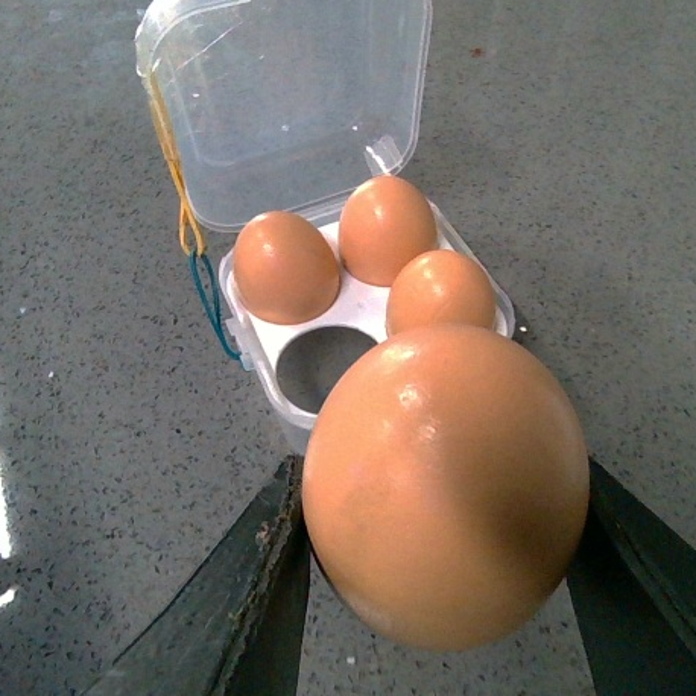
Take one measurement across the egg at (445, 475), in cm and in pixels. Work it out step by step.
Physical size ~ 4.3 cm
Edges: (435, 649), (454, 326)
Apparent size = sqrt((454 - 435)**2 + (649 - 326)**2) = 324 px
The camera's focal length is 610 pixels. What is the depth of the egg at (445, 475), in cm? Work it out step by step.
Distance = focal length * physical size / apparent size = 610 * 4.3 / 324 = 8.1 cm
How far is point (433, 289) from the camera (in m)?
0.215
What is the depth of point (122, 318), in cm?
28.2
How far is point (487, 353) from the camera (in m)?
0.084
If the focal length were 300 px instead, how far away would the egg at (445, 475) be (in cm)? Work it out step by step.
Distance = focal length * physical size / apparent size = 300 * 4.3 / 324 = 4.0 cm
